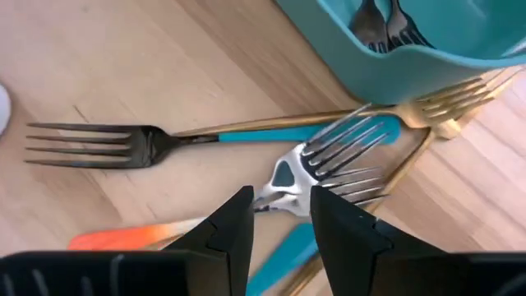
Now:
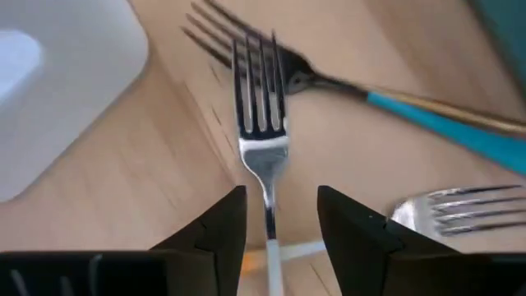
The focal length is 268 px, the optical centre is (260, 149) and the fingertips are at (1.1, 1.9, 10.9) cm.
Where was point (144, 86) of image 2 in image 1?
[10, 136]
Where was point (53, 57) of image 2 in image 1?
out of view
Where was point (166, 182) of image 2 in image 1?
[50, 220]
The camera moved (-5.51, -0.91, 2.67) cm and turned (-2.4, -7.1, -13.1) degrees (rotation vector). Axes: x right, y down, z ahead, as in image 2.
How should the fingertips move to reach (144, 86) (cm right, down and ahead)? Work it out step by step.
In image 1: (10, 136)
Lens distortion: small
With the camera's turn undone = (10, 136) rotated by (2.4, 7.1, 13.1) degrees = (74, 79)
Parallax in x = 74 - 144 = -70 px
Pixels from centre = 74 - 260 = -186 px
Depth = (focal length × move right - pixels from centre × move ahead) / parallax = (268 × (-5.51) - (-186) × 2.67) / (-70) = (-1476.68 - (-496.62)) / (-70) = -980.06 / (-70) = 14.0 cm
Right of the camera = (x - centre x) × depth / focal length = (144 - 260) × 14.0 / 268 = -6.1 cm
Down from the camera = (y - centre y) × depth / focal length = (86 - 149) × 14.0 / 268 = -3.3 cm
Offset = (right, down, depth) - fingertips = (-6.1, -3.3, 14.0) - (1.1, 1.9, 10.9) = (-7.2, -5.2, 3.1) cm
Would closing now pinch that exact spot? no
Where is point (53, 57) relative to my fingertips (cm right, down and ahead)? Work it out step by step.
In image 1: out of view, so can't triangulate
Estimated depth ≈ 14.2 cm
Right of the camera ≈ -11.2 cm
Down from the camera ≈ -5.0 cm
Offset = (right, down, depth) - fingertips = (-11.2, -5.0, 14.2) - (1.1, 1.9, 10.9) = (-12.3, -6.9, 3.3) cm
Would closing now pinch that exact spot? no
